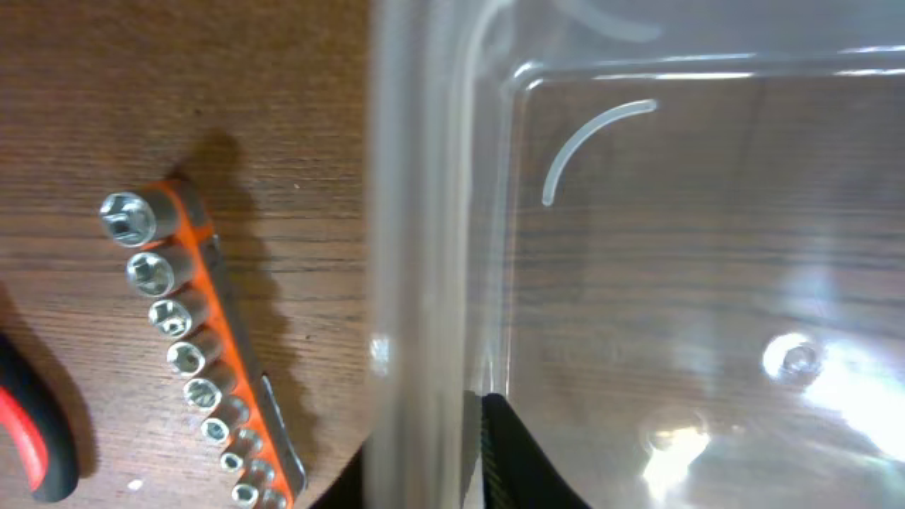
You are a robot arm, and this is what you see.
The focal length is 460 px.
- the orange socket rail at pixel (200, 355) left-right relation to gripper: left
- fingertip approach distance the orange socket rail at pixel (200, 355): 3.9 cm
